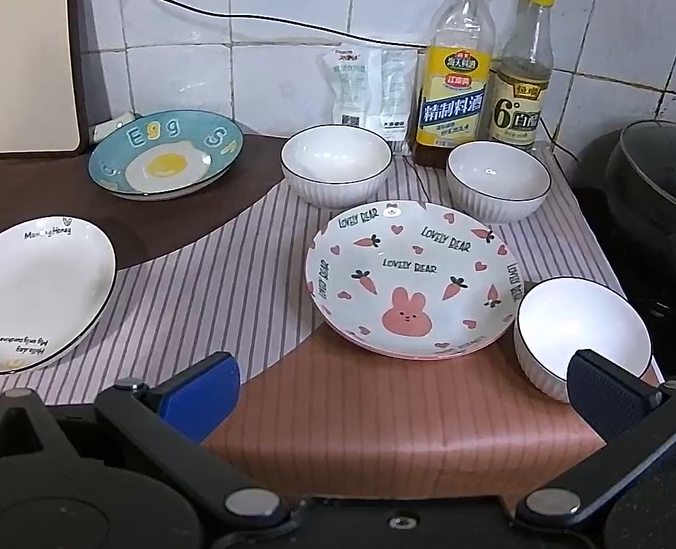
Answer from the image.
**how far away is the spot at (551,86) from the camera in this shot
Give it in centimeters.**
61.3 centimeters

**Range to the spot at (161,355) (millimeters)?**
419 millimeters

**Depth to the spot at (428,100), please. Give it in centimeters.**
57.4 centimeters

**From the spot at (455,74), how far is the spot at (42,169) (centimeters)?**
56.1 centimeters

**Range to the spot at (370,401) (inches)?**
15.6 inches

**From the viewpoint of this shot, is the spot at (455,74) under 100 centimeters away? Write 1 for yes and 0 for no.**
1

